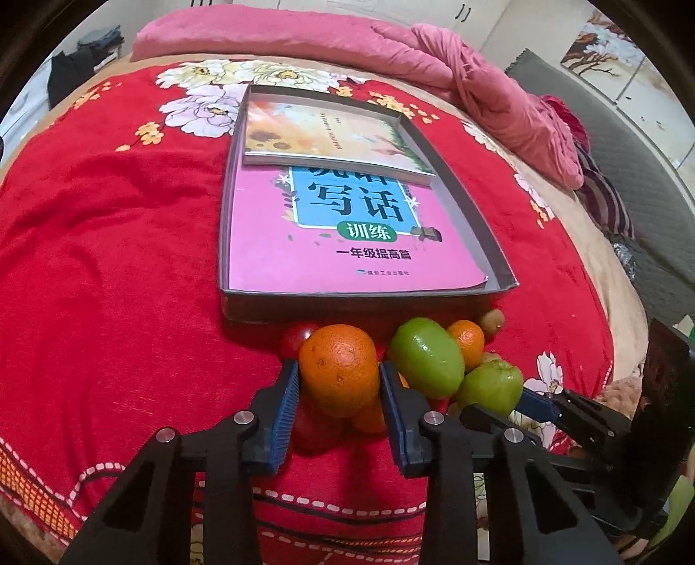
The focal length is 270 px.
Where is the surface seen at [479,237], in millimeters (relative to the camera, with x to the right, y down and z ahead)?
(134, -58, 233)

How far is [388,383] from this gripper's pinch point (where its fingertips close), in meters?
0.036

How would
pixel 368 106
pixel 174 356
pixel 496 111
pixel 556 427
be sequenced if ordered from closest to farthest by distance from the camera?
1. pixel 174 356
2. pixel 556 427
3. pixel 368 106
4. pixel 496 111

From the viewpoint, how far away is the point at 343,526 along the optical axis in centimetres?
11.0

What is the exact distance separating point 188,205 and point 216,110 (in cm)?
16.4

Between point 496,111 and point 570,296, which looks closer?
point 570,296

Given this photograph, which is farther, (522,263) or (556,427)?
(522,263)

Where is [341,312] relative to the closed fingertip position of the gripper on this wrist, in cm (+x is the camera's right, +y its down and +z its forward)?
(0.0, -2.6, 2.5)

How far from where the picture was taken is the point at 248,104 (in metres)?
0.243

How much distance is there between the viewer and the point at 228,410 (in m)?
0.120

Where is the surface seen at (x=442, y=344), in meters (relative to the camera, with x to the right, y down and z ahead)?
(0.060, 0.028, 0.151)

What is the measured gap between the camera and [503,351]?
19.8 cm

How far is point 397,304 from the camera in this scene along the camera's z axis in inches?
6.24

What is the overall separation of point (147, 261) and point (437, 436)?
0.595 ft

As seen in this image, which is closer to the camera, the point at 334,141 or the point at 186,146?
the point at 186,146

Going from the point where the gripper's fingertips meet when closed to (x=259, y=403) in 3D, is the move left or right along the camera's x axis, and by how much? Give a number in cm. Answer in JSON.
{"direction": "left", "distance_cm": 2.8}

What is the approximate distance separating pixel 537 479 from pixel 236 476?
0.266ft

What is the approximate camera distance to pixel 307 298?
0.425 ft

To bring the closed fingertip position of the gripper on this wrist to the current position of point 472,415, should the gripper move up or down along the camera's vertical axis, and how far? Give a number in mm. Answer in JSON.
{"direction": "down", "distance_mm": 36}

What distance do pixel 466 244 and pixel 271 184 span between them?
190 millimetres

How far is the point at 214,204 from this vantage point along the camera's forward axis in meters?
0.176

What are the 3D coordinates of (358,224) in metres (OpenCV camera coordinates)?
(0.013, -0.057, 0.206)

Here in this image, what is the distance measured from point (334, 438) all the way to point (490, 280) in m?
0.188

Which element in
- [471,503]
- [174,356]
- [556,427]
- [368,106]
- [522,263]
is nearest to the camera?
[471,503]

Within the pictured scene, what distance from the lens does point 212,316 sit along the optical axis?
0.139 metres

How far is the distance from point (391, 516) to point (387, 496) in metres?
0.016

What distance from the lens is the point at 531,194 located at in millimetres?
375
